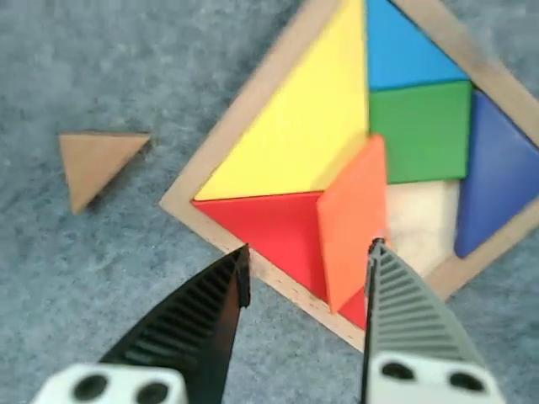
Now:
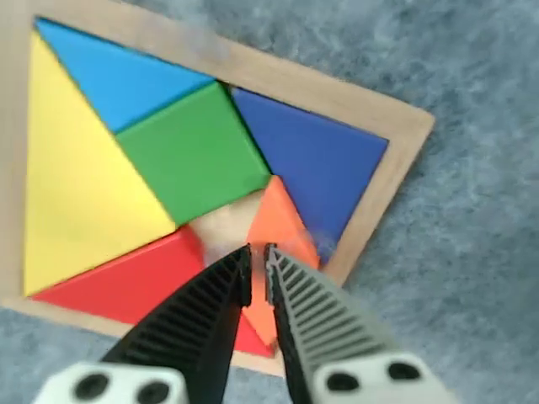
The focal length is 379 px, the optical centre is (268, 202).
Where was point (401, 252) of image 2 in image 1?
[516, 271]
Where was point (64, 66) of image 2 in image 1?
[363, 25]
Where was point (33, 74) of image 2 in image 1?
[338, 20]
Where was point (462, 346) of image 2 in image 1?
[518, 370]
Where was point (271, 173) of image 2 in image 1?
[467, 168]
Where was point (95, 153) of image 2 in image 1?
[345, 101]
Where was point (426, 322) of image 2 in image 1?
[502, 340]
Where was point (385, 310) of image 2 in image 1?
[477, 319]
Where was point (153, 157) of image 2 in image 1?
[389, 121]
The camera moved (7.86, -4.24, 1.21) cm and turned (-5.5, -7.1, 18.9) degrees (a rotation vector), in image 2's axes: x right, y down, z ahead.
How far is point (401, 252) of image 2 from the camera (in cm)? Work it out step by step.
In image 1: (516, 271)
Lens distortion: small
Without the rotation = (516, 271) rotated by (5.5, 7.1, -18.9) degrees = (592, 140)
Disparity in x = 592 - 401 = 191 px
Pixels from centre = 592 - 268 = 324 px
Depth = (focal length * move right - pixels from centre * move ahead) / disparity = (379 * 7.86 - 324 * 1.21) / 191 = (2978.94 - 392.04) / 191 = 2586.9 / 191 = 13.5 cm
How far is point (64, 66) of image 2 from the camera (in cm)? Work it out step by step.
In image 1: (363, 25)
Lens distortion: small
Without the rotation = (363, 25) rotated by (5.5, 7.1, -18.9) degrees = (345, -59)
Disparity in x = 345 - 64 = 281 px
Pixels from centre = 345 - 268 = 77 px
Depth = (focal length * move right - pixels from centre * move ahead) / disparity = (379 * 7.86 - 77 * 1.21) / 281 = (2978.94 - 93.17) / 281 = 2885.77 / 281 = 10.3 cm
